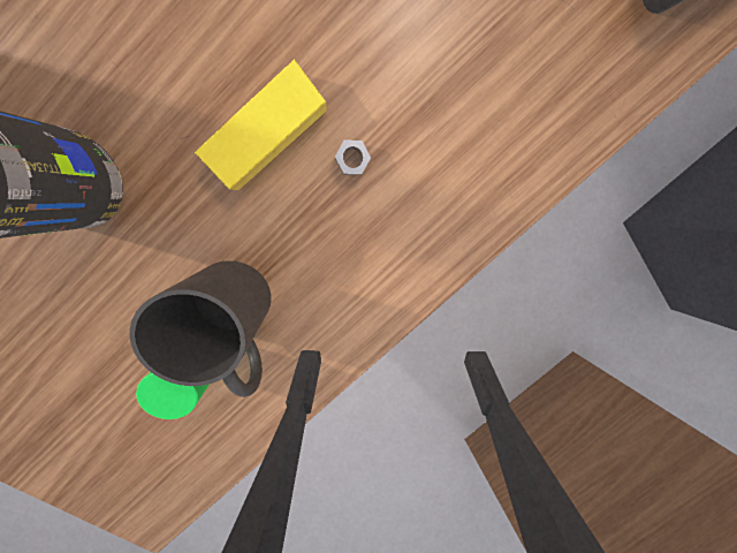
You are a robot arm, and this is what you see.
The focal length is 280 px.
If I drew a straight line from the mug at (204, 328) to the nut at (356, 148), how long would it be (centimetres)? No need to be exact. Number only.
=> 21
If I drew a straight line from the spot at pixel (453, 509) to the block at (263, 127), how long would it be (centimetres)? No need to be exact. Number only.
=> 179
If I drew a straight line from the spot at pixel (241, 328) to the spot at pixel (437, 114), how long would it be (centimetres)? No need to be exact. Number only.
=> 23
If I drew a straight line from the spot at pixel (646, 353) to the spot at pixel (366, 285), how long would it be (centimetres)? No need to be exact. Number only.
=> 163
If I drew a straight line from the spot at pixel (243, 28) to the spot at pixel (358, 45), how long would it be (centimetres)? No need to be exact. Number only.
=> 9
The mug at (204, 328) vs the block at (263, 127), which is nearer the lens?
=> block
